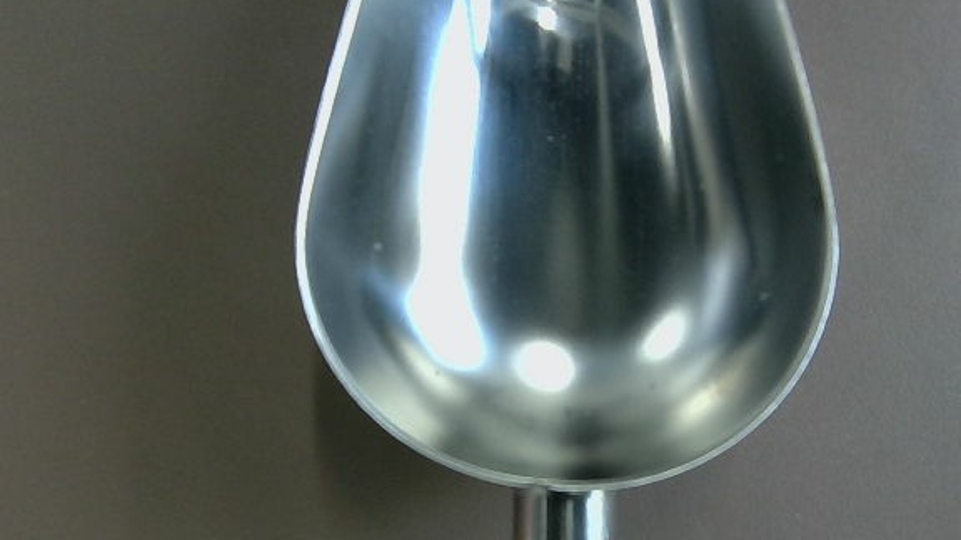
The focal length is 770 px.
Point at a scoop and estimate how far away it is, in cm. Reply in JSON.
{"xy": [569, 235], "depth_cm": 16.8}
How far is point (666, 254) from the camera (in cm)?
16.8
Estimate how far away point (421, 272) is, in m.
0.162
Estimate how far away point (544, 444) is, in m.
0.157
